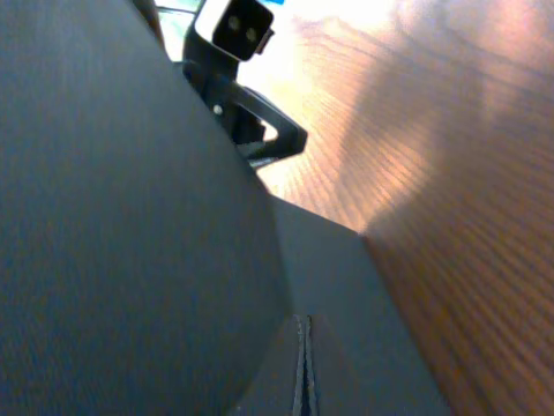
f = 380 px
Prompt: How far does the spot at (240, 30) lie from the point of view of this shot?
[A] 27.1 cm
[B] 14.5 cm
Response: [A] 27.1 cm

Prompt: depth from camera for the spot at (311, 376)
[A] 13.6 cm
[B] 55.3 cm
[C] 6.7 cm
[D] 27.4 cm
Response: [C] 6.7 cm

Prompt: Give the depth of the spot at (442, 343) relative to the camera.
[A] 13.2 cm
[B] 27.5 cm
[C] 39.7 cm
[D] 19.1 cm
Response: [D] 19.1 cm

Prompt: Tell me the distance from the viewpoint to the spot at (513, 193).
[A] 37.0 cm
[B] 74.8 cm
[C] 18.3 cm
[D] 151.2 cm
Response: [C] 18.3 cm

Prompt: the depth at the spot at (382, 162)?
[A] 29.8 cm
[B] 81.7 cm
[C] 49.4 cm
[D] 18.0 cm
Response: [A] 29.8 cm

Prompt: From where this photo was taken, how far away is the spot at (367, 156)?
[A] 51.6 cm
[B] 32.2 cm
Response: [B] 32.2 cm

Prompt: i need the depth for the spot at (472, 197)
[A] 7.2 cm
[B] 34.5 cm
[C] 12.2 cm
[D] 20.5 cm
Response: [D] 20.5 cm

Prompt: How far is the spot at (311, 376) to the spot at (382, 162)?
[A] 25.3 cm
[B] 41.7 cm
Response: [A] 25.3 cm

